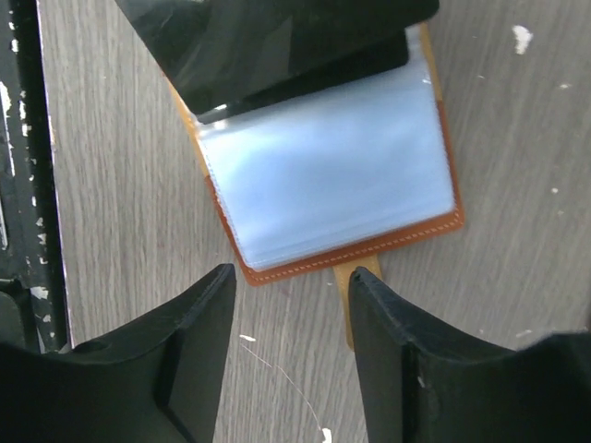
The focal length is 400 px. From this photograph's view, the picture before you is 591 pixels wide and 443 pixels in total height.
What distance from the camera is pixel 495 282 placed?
19.4cm

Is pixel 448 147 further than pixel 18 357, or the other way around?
pixel 448 147

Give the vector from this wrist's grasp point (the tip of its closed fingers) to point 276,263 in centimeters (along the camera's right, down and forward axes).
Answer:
(-0.6, -0.1, 2.9)

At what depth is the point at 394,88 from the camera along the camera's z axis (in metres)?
0.150

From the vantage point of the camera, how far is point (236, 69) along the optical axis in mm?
117

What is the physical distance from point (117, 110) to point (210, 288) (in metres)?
0.100

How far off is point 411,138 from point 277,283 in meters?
0.093

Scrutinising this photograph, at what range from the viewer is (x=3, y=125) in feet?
0.574

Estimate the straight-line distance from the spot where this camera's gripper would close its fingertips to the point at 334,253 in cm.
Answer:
3.8

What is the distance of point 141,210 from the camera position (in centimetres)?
18.7

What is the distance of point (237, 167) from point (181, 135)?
3.2 cm

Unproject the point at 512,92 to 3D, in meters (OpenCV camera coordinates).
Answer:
(0.089, -0.053, 0.162)

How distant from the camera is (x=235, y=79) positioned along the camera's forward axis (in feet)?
0.390

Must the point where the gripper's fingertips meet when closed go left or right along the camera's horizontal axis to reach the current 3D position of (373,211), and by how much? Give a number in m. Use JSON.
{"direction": "right", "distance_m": 0.036}

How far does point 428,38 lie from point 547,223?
101mm

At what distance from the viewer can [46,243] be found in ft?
0.642

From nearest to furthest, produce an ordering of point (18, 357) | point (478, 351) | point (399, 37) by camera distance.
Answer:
point (18, 357) < point (478, 351) < point (399, 37)

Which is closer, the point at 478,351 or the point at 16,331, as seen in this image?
the point at 478,351

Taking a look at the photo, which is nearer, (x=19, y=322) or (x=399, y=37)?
(x=399, y=37)

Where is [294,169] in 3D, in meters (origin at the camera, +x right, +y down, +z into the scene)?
(0.000, -0.021, 0.164)

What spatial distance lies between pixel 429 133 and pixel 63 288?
0.635 feet

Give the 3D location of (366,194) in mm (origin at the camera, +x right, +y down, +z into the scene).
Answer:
(30, -11, 167)

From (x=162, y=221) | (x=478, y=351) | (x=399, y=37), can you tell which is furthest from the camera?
(x=162, y=221)

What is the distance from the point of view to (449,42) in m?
0.157

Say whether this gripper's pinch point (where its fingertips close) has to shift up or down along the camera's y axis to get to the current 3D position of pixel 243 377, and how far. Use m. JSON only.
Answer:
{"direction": "down", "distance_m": 0.067}

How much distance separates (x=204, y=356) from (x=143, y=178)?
109 mm

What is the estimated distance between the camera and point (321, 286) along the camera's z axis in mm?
198
